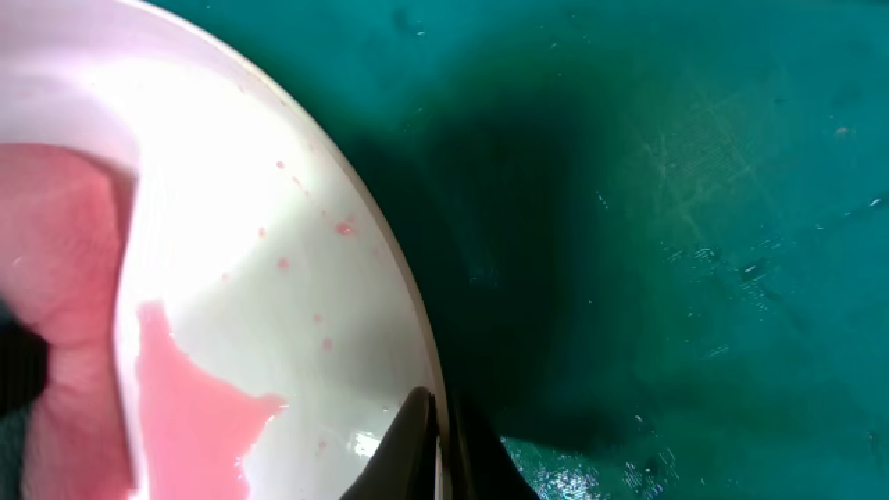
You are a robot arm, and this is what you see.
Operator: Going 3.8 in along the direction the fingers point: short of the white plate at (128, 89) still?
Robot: no
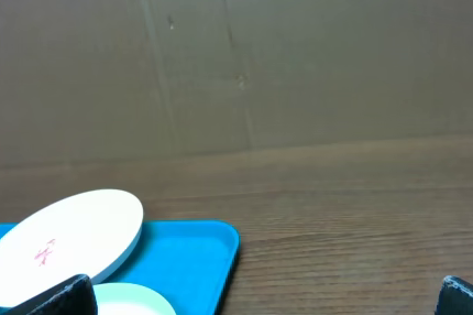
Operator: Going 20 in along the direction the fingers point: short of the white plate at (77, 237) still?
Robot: no
